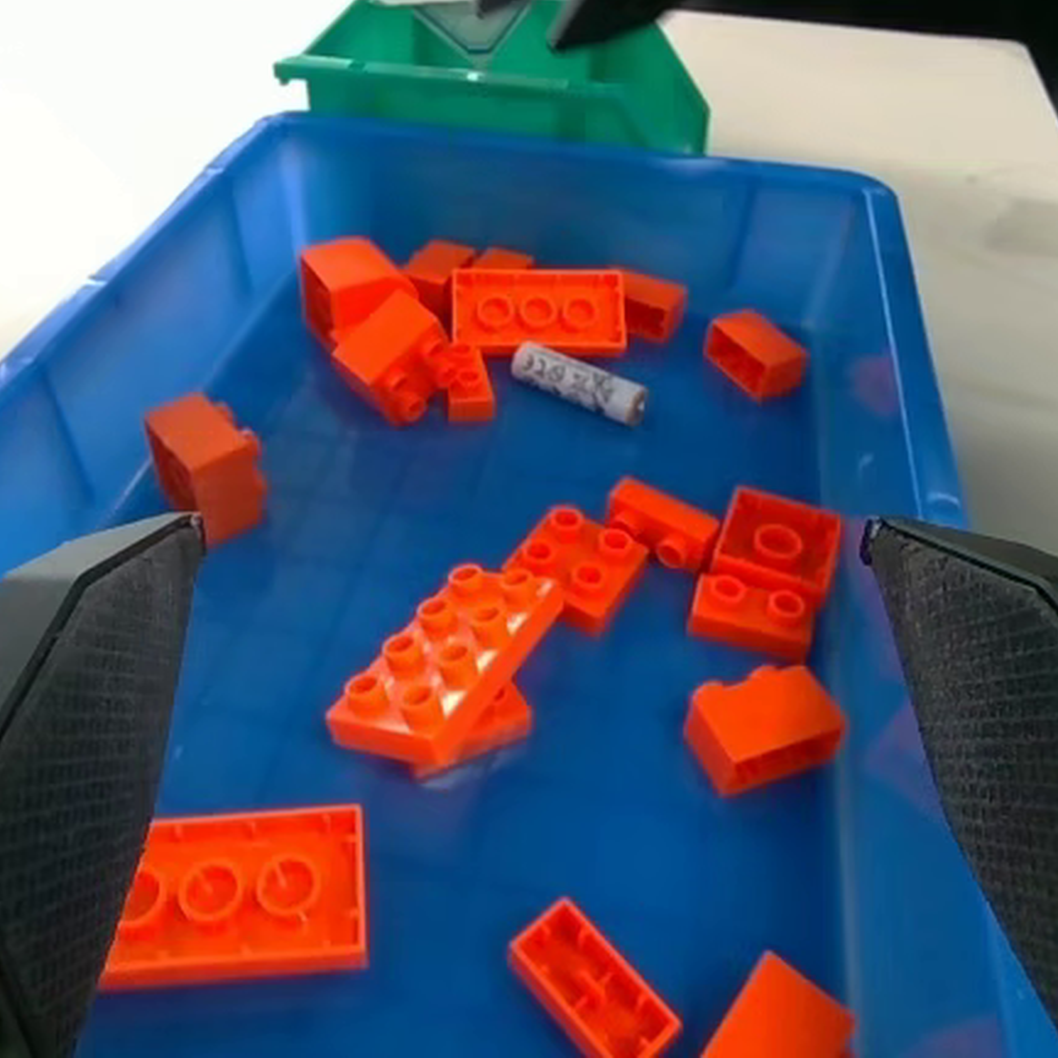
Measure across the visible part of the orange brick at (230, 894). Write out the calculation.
Real span: about 3.0 cm
Edges: (224, 817), (237, 978)
Span in the image = sqrt((237 - 224)^2 + (978 - 817)^2) = 162 px
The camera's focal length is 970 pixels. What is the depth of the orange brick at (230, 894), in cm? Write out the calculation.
Distance = focal length * real span / span in the image = 970 * 3.0 / 162 = 18.0 cm
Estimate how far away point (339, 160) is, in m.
0.36
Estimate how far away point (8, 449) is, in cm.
23.2
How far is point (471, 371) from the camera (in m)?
0.31
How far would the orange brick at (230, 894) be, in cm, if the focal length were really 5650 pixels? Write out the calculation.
Distance = focal length * real span / span in the image = 5650 * 3.0 / 162 = 104.6 cm
